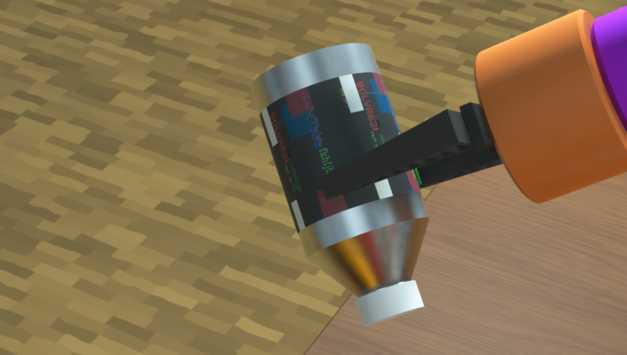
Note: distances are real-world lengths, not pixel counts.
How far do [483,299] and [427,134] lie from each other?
23.6cm

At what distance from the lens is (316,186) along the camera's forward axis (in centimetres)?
58.8

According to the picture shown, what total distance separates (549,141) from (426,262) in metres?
0.25

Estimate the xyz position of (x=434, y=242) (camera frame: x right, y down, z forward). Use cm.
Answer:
(7.5, 4.0, 79.1)

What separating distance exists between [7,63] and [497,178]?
4.913 ft

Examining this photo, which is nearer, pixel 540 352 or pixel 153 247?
pixel 540 352

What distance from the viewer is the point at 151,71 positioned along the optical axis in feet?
7.10

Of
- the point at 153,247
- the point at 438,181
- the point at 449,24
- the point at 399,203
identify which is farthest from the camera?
the point at 449,24

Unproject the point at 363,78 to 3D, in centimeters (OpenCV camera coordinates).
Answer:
(2.3, -4.6, 59.9)

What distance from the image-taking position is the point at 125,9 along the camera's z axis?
7.663 feet

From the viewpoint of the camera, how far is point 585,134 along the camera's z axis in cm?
53.6

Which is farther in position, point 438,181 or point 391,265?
point 438,181

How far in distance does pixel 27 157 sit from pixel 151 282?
0.36 metres

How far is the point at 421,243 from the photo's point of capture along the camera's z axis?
0.60 metres

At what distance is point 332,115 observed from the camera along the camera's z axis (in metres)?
0.59

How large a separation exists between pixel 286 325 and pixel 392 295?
1.08 m

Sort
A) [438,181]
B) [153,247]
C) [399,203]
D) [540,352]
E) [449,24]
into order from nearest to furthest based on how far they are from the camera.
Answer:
1. [399,203]
2. [438,181]
3. [540,352]
4. [153,247]
5. [449,24]

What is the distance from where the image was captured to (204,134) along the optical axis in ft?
6.61

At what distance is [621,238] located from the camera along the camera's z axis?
795 mm

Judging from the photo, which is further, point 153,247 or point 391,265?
point 153,247

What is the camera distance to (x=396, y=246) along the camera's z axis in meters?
0.59

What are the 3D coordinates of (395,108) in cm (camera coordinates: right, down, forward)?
(13.3, -11.2, 207.8)

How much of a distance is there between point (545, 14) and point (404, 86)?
0.37m
